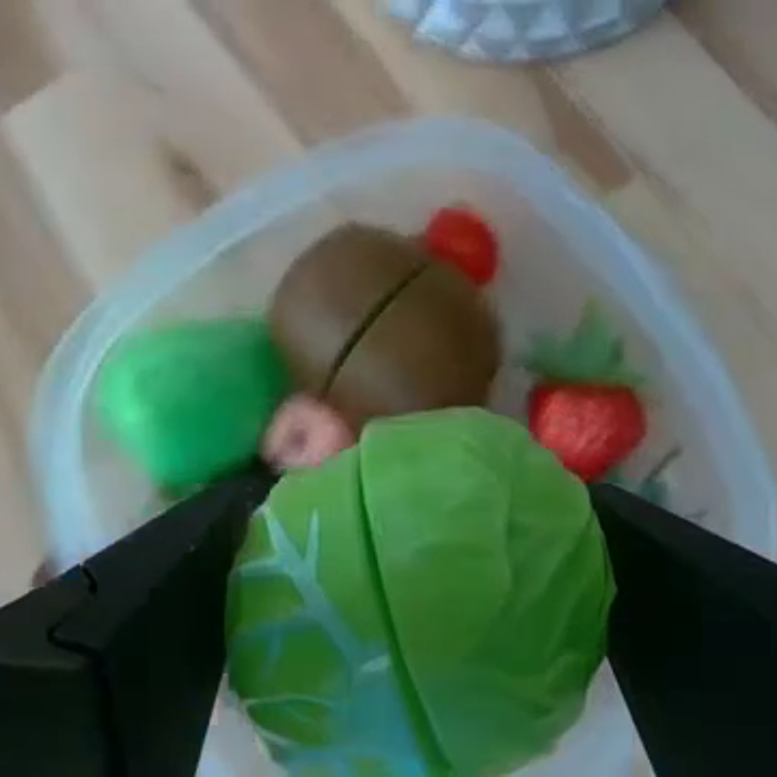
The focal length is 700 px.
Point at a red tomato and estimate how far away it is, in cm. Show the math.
Position in the image: (458, 238)
Endpoints: (432, 217), (497, 264)
Size in the image = sqrt((497 - 432)^2 + (264 - 217)^2) = 80 px
Real size ≈ 2.3 cm
Distance = focal length * real size / size in the image = 700 * 2.3 / 80 = 20.1 cm
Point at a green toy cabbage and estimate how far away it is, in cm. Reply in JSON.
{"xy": [426, 585], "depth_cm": 8.1}
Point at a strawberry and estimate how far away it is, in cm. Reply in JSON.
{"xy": [588, 421], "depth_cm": 17.5}
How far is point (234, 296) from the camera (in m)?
0.237
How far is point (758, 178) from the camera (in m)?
0.215
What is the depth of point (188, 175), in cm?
24.9
